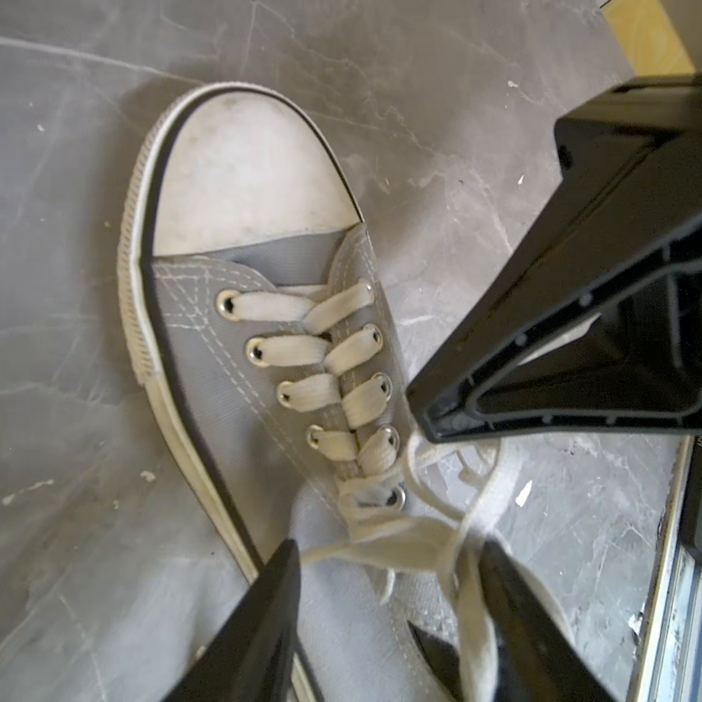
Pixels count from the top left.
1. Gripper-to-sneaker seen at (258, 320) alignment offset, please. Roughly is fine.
Left by 0.04m / up by 0.04m
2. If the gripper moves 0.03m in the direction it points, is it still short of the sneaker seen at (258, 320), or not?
Yep
